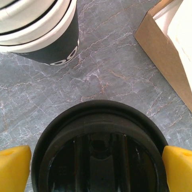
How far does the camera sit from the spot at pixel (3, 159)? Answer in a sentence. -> The camera sees the spot at pixel (3, 159) at a depth of 7.3 centimetres.
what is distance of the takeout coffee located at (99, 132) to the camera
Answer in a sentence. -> The depth of the takeout coffee located at (99, 132) is 8.2 centimetres.
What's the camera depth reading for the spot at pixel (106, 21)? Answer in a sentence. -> The z-distance from the camera to the spot at pixel (106, 21) is 21.0 centimetres.
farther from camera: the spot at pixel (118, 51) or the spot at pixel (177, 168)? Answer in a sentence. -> Of the two, the spot at pixel (118, 51) and the spot at pixel (177, 168), the farther is the spot at pixel (118, 51).
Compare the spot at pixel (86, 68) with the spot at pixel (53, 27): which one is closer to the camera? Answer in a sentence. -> When the spot at pixel (86, 68) and the spot at pixel (53, 27) are compared by distance to the camera, the closer is the spot at pixel (53, 27).
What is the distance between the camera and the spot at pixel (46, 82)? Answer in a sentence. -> The range from the camera to the spot at pixel (46, 82) is 21.0 centimetres.
